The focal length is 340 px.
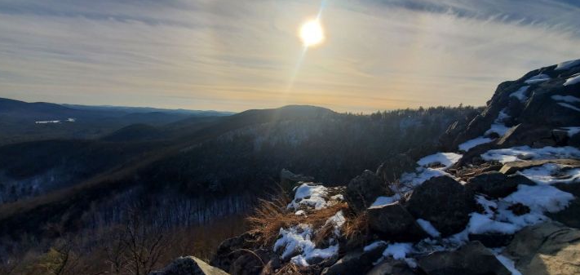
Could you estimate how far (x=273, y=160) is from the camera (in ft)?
252

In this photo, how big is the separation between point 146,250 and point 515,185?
22.3 meters

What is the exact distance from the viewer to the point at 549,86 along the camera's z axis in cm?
1071

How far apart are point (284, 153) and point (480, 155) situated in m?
70.5

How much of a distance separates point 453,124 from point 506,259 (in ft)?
31.4

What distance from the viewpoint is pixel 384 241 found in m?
6.11

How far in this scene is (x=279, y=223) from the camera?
8686 mm

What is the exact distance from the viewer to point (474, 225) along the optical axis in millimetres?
5898

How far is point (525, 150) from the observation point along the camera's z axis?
8.67 meters

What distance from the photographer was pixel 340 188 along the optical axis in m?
11.1

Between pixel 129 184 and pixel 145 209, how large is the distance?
908 cm

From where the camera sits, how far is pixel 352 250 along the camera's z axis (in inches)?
247

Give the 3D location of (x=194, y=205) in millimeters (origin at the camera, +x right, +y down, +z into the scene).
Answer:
(-18461, 13098, 66305)

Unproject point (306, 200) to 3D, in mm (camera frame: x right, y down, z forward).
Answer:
(488, 1887, 10306)

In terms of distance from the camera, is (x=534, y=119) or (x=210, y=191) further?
(x=210, y=191)

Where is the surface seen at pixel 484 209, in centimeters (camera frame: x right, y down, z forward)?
(352, 130, 621)

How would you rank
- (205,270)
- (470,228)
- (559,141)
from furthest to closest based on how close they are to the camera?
(559,141), (470,228), (205,270)

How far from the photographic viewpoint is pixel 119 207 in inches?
2567

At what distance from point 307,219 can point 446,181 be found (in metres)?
3.24

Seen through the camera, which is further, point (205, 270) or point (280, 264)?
point (280, 264)

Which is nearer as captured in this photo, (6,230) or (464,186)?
(464,186)

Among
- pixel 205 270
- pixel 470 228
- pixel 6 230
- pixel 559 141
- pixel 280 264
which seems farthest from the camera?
pixel 6 230

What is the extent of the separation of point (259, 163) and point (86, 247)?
35910 millimetres
